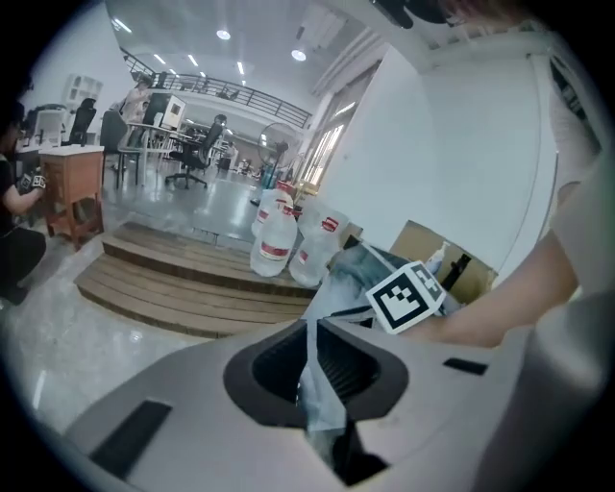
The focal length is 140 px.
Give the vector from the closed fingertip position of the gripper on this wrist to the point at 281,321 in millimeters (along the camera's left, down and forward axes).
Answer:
(189, 455, 783)

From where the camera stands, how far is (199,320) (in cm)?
63.8

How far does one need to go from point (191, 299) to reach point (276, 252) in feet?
2.064

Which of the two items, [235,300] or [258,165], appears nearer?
[235,300]

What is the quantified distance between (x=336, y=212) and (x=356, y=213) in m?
0.214

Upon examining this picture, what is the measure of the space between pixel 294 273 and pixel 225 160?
6.603m

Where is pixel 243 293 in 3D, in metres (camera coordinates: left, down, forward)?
(0.460, 0.346, 0.958)

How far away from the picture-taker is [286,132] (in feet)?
17.211

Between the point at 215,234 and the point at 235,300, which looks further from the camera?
the point at 215,234

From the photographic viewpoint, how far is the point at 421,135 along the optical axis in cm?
83.0

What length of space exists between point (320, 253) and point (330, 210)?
1.777 ft

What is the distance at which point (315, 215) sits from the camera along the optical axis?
68.26 inches

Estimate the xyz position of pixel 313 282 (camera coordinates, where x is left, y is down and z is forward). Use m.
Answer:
(-0.046, 0.312, 1.203)

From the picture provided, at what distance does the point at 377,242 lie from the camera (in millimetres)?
1092

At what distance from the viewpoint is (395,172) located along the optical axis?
1.046 metres

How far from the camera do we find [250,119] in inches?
189.26

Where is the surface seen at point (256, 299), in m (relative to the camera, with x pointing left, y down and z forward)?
(0.370, 0.386, 0.964)

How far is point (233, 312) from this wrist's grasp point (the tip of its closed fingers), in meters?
0.904

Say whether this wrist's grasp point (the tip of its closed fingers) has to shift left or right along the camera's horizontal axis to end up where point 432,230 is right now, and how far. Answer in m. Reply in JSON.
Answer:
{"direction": "right", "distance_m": 0.738}

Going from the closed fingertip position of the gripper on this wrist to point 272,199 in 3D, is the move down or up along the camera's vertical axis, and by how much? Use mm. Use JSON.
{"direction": "up", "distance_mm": 469}

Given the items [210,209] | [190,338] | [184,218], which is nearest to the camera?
[190,338]

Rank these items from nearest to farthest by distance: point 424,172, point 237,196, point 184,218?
point 424,172 < point 184,218 < point 237,196

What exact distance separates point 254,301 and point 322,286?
1.908 feet

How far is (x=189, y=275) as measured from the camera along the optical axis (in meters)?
0.805

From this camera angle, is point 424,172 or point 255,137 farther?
point 255,137

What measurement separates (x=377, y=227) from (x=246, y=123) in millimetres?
7072

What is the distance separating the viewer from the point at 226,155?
5190 mm
